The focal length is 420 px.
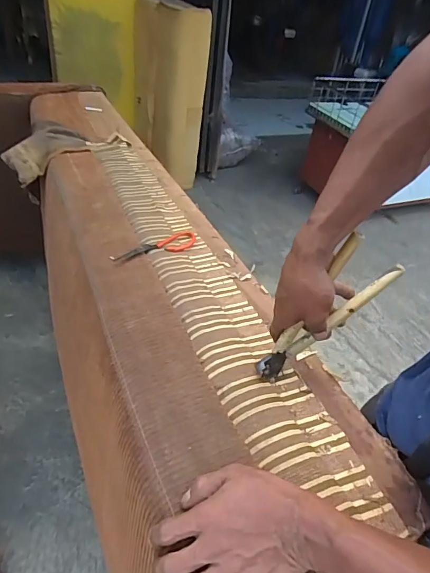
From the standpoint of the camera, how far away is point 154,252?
0.742 m

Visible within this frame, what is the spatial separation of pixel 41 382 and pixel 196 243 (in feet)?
3.131

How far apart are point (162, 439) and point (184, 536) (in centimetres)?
11.0

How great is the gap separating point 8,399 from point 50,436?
20.1 cm

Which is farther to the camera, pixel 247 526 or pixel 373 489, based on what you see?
pixel 373 489

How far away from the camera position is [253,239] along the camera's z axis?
7.397 feet

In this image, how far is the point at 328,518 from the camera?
355 millimetres

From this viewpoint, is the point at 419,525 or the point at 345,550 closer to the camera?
the point at 345,550

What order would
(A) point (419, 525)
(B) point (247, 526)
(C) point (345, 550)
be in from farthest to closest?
(A) point (419, 525) > (B) point (247, 526) > (C) point (345, 550)

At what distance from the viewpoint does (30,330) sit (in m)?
1.595

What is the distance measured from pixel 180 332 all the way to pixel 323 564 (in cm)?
33.3

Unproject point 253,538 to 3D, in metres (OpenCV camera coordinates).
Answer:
(0.034, 0.221, 0.369)

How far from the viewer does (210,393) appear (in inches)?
20.66

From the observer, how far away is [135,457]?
0.479m

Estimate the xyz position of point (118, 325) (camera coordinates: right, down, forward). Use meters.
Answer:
(-0.141, 0.057, 0.609)

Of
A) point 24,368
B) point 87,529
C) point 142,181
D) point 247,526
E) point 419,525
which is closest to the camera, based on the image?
point 247,526

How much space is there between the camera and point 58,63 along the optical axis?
82.87 inches

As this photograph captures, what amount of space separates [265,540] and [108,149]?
97.7 cm

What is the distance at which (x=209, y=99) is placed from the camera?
95.02 inches

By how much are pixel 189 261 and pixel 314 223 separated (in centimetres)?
35.3

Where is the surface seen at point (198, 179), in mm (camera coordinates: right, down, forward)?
(-106, -682, 2633)

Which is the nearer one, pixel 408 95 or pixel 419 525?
pixel 408 95

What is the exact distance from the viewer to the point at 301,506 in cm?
37.2
